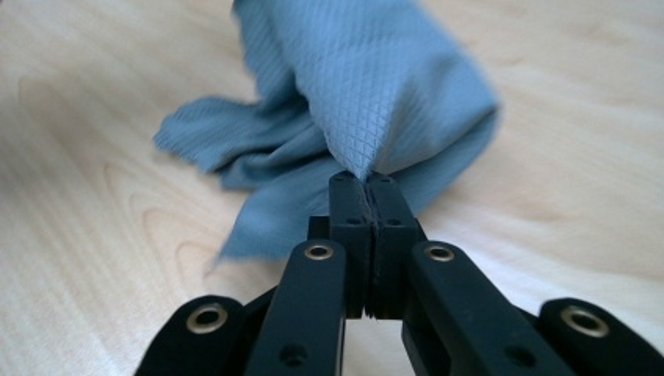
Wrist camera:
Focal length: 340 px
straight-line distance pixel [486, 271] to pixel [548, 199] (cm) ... 5.2
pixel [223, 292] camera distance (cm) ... 14.6
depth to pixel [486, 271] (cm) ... 14.4
